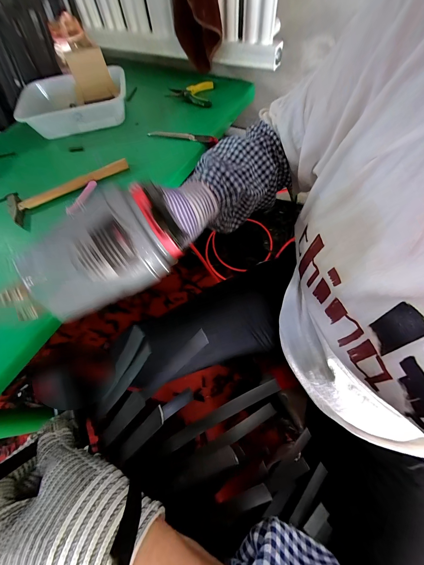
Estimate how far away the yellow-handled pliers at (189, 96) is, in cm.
66.0
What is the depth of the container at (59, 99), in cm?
61.6
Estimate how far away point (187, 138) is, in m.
0.581
